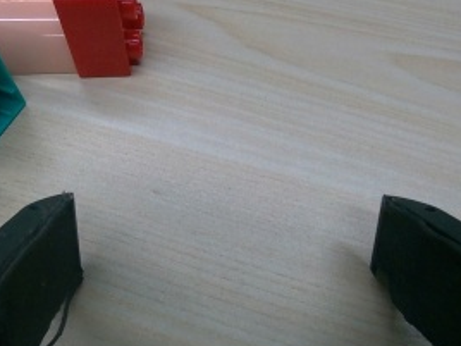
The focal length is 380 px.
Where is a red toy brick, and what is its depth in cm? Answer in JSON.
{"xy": [98, 7], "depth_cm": 11.3}
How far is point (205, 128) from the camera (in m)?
0.13
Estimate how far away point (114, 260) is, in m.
0.10
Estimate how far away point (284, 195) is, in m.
0.11
